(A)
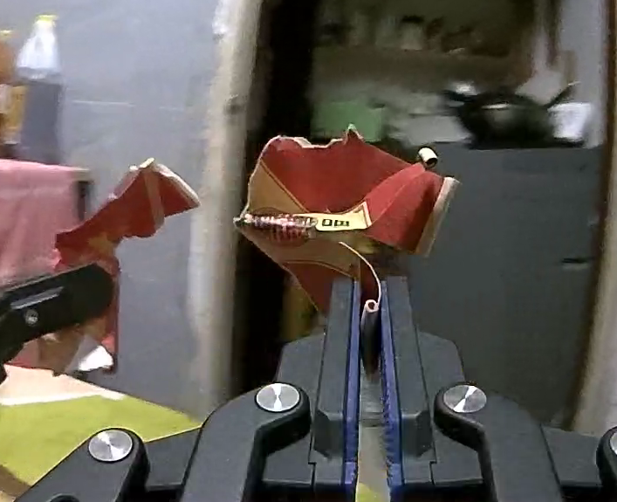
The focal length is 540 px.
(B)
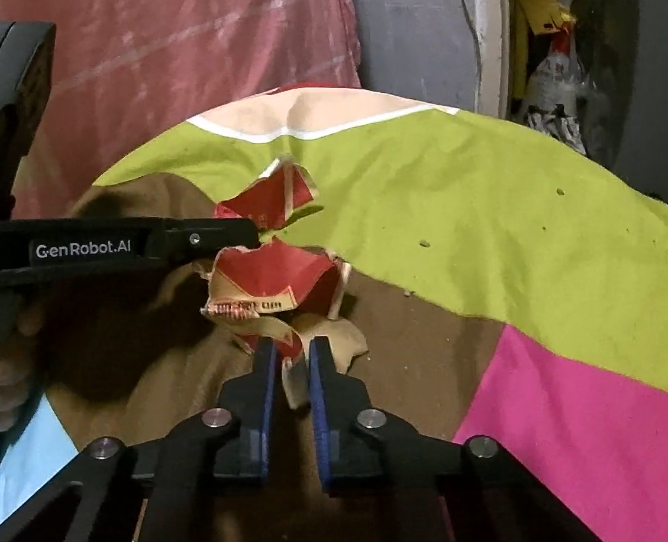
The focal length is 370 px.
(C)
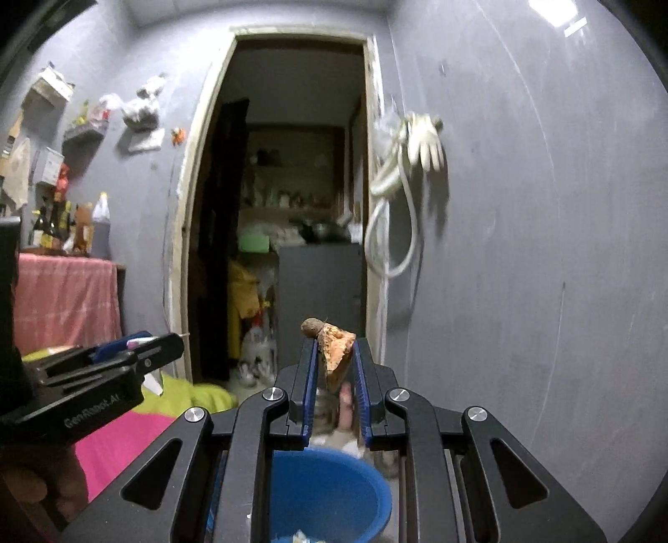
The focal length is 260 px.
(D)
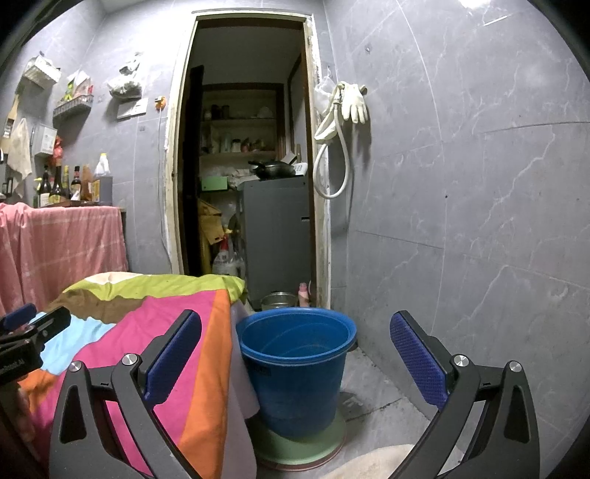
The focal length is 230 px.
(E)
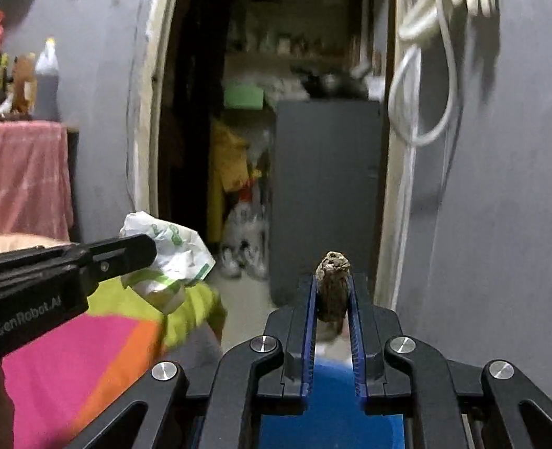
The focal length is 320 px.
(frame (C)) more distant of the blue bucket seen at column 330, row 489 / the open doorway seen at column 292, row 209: The open doorway
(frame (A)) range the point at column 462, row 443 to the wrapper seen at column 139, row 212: 14.5 centimetres
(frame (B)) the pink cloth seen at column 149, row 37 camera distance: 23.9 centimetres
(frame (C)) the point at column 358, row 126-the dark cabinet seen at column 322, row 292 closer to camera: The dark cabinet seen at column 322, row 292
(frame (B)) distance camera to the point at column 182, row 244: 12.3 centimetres
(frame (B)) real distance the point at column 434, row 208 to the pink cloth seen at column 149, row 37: 27.6 centimetres
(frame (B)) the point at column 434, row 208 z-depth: 19.2 centimetres
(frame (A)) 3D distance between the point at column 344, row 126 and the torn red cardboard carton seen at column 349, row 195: 187.9 centimetres
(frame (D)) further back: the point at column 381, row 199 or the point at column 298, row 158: The point at column 298, row 158
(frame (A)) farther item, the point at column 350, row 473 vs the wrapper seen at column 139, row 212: The wrapper seen at column 139, row 212
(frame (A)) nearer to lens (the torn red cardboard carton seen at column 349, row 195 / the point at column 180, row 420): The torn red cardboard carton seen at column 349, row 195
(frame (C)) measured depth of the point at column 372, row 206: 89.4 centimetres
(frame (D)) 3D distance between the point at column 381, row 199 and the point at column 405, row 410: 79.5 centimetres
